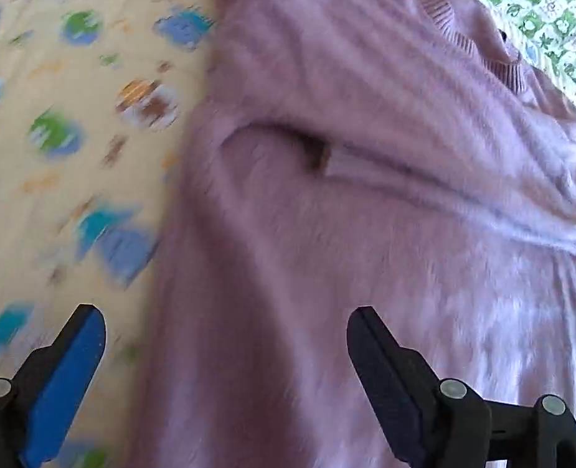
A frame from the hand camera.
distance from camera to the spot at 33,80?
15.7 centimeters, roughly.
From this vantage point, how far off is the spot at 263,23?
Roughly 20.5 centimeters from the viewpoint.
In this picture, how far from the camera is the spot at 478,126?
27.8 centimeters or so.
Identify whichever of the spot at 118,119 and the spot at 336,262 lies farther from the camera.
The spot at 336,262 is deeper.
So how far away from us is the spot at 327,55 in this picture?
Around 22.0 centimeters.
At what distance from the camera does the spot at 15,157 appear?
14.4 centimeters or so.
Can you measure the spot at 327,55 to the spot at 263,23?
About 4.4 centimeters, straight-line.
how far the spot at 336,262 from the spot at 478,126
About 18.3 centimeters.
